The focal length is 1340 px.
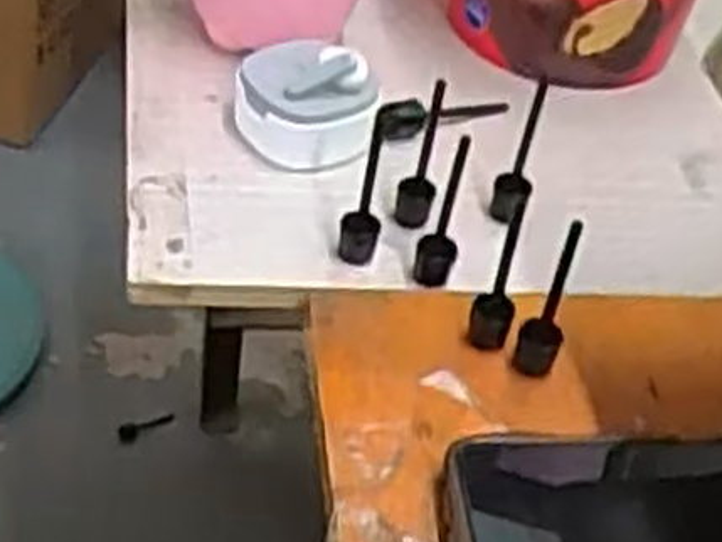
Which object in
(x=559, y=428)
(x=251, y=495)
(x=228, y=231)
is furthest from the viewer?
(x=251, y=495)

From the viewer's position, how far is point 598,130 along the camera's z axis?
60.2 cm

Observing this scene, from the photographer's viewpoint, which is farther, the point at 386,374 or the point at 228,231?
the point at 228,231

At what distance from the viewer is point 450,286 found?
497 mm

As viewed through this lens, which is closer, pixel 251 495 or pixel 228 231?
pixel 228 231

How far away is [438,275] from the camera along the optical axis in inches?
19.59

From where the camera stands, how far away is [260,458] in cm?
131.9

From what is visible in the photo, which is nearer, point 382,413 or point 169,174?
point 382,413

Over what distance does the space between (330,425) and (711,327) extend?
0.493ft

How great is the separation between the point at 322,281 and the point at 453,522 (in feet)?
0.383

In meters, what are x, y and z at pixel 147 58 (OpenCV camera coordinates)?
(-0.093, -0.092, 0.579)

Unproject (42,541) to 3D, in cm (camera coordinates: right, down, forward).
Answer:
(-30.7, 26.1, 127.4)

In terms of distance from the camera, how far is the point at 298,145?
1.741 ft

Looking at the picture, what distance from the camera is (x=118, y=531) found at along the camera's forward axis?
1.280 meters

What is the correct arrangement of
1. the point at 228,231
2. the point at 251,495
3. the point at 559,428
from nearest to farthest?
1. the point at 559,428
2. the point at 228,231
3. the point at 251,495

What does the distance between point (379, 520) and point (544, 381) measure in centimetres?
8.6

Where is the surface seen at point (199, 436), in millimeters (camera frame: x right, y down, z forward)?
(-164, 168, 1347)

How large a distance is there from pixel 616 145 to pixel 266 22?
177 millimetres

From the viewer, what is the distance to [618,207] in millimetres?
563

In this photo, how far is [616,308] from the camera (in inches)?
19.67

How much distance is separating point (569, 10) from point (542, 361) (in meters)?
0.187

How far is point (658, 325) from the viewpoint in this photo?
49.4 cm

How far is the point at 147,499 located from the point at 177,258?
2.818ft
